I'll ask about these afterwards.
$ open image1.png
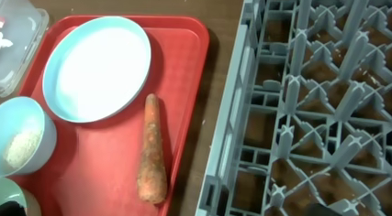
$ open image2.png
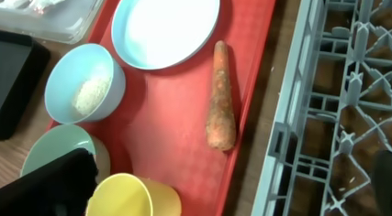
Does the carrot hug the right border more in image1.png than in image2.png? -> No.
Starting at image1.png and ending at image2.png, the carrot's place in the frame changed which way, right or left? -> Right.
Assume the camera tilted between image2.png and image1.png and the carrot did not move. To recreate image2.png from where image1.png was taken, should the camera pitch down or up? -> Down.
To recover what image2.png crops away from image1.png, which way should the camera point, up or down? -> Up.
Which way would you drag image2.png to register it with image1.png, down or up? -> Down.
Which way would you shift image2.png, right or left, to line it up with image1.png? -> Left.
